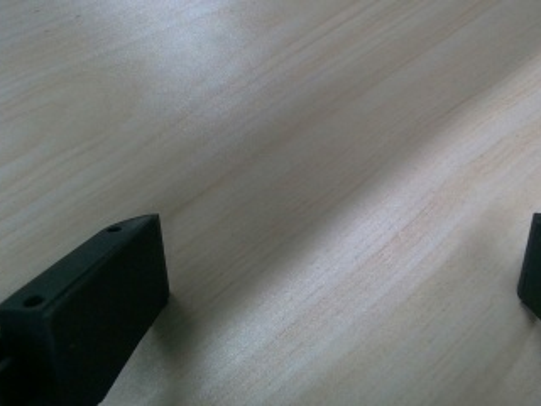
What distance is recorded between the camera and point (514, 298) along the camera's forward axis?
11.2cm

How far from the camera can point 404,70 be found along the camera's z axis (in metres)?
0.158

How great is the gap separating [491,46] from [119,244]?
0.177 m

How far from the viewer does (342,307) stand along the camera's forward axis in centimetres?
11.5

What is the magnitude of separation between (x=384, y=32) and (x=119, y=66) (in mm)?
123

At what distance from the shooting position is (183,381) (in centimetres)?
11.0

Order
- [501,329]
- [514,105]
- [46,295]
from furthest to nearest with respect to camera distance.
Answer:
1. [514,105]
2. [501,329]
3. [46,295]

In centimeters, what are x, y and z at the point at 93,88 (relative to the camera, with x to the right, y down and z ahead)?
(-7.5, -4.9, 16.4)

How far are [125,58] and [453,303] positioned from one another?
16.8 centimetres

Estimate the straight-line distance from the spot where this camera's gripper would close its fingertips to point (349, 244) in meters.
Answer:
0.015

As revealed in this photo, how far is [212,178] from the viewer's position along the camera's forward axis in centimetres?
14.0

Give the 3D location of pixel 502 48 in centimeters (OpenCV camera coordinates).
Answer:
(10.9, -7.2, 16.1)

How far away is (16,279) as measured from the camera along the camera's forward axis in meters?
0.128

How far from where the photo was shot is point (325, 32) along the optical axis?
0.172 meters

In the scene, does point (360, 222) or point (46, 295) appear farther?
point (360, 222)

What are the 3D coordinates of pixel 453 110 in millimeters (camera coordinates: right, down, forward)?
(77, -38, 146)

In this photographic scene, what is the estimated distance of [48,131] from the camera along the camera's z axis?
155 mm

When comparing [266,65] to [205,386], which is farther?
[266,65]

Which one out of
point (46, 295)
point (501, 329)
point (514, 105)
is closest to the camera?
point (46, 295)

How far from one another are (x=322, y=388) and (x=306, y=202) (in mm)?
61

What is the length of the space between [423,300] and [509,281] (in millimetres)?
31

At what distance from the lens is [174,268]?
0.126 meters

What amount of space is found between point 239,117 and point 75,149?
0.064 metres

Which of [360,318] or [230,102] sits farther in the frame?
[230,102]

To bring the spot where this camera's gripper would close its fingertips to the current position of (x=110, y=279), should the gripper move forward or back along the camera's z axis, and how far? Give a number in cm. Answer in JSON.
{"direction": "back", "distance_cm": 3.5}

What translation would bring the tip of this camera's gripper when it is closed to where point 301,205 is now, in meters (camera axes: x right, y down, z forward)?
(-0.009, -0.007, 0.020)

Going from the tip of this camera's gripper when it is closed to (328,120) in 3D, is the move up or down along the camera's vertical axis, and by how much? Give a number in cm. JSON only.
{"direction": "up", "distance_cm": 4.1}
